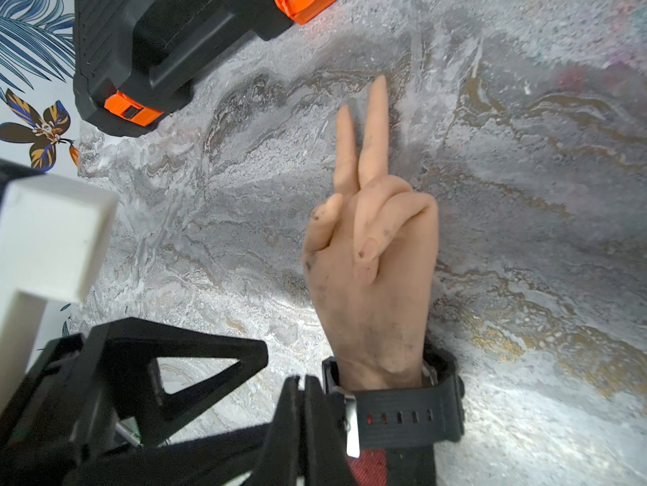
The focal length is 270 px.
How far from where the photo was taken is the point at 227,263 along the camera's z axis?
0.274 metres

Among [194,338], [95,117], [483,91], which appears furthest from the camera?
[95,117]

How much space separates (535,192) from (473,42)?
9.8cm

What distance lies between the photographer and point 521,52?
16.9 cm

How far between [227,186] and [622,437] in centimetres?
31.5

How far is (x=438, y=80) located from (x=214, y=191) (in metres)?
0.226

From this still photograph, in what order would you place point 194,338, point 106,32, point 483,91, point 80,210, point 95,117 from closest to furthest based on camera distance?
point 80,210 < point 194,338 < point 483,91 < point 106,32 < point 95,117

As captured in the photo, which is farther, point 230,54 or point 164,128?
point 164,128

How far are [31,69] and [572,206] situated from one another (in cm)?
82.3

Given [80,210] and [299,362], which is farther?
[299,362]

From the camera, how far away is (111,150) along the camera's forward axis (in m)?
0.412

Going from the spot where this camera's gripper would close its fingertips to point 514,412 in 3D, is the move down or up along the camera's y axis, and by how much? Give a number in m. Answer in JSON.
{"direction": "down", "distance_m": 0.040}

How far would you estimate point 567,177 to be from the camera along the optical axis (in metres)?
0.158

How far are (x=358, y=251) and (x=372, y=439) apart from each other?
89 millimetres

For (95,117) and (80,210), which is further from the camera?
(95,117)

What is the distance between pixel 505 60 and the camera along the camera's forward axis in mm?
172

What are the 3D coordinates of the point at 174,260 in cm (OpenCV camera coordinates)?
(-18.0, 2.0, 31.5)

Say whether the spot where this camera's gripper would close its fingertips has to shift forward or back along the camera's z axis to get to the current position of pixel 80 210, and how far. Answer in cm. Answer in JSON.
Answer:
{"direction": "back", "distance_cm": 2.8}

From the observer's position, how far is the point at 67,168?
526mm

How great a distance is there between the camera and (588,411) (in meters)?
0.151

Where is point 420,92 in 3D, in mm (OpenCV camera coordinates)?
(67, -98, 194)

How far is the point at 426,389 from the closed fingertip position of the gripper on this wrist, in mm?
80

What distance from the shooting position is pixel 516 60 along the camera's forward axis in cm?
17.0

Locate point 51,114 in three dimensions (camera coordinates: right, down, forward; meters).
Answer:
(-0.549, -0.242, 0.502)

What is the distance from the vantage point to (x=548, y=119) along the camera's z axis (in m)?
0.162

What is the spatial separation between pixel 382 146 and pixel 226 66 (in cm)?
21.7

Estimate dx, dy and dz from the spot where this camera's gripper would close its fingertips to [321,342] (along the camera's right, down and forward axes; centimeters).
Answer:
(0.4, 2.5, 12.5)
